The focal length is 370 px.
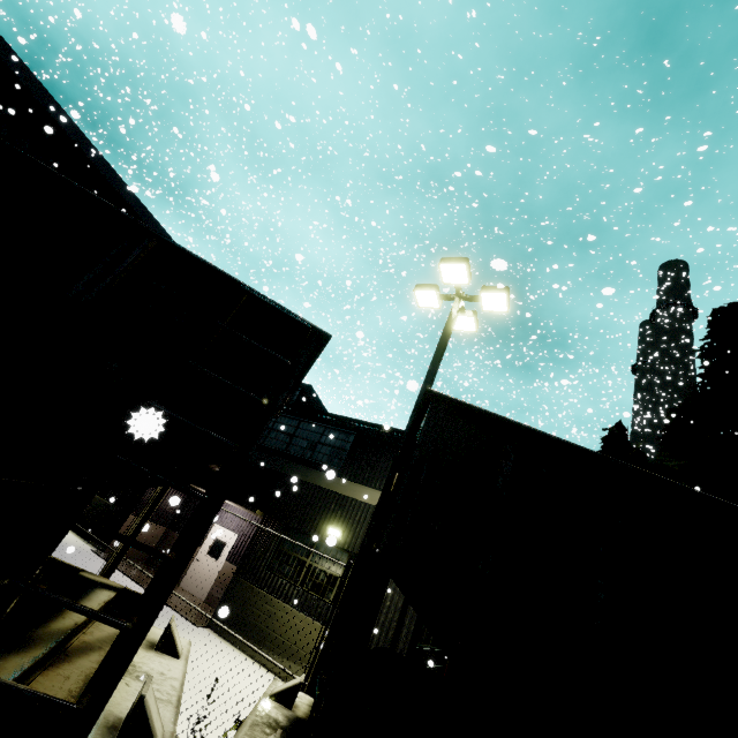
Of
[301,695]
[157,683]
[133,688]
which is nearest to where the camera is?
[133,688]

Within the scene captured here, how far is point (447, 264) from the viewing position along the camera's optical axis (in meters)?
8.85

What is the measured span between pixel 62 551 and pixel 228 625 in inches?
242

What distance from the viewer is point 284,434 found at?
14984 mm

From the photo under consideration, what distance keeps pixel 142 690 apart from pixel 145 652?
5.02 feet

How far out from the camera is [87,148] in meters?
19.0

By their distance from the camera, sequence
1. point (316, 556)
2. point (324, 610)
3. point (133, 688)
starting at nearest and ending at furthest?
point (133, 688)
point (324, 610)
point (316, 556)

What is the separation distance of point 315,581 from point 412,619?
3.15m

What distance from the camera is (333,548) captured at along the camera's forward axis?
38.2ft

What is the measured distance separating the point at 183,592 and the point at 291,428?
7.25 metres

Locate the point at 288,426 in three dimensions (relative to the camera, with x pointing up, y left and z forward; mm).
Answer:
(-2344, 3292, 15156)

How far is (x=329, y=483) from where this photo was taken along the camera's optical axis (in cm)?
1286

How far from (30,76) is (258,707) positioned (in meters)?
25.6

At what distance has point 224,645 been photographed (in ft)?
34.5

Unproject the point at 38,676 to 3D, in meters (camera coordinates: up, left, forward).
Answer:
(-2.05, 2.21, 2.46)

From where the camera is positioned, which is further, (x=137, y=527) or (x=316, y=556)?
(x=316, y=556)

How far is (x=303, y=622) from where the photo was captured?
34.6 feet

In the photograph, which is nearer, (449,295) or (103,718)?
(103,718)

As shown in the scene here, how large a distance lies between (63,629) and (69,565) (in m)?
1.91

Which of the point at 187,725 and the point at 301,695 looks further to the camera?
the point at 187,725

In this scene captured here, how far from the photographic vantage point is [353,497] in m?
12.3

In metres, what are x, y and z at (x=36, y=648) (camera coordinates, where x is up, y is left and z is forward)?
(-1.74, 2.07, 2.30)

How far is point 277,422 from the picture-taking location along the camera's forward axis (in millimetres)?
15469
